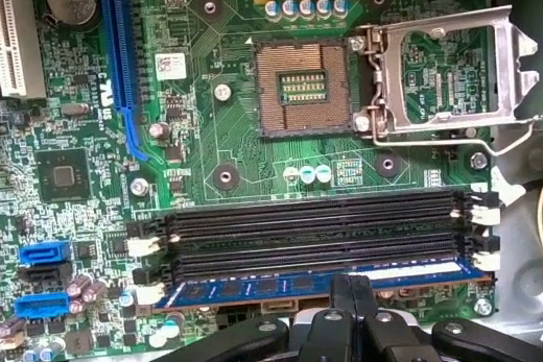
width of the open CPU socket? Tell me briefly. About 4.0 cm across.
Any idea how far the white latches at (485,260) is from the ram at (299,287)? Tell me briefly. Roughly 8.3 cm in a straight line.
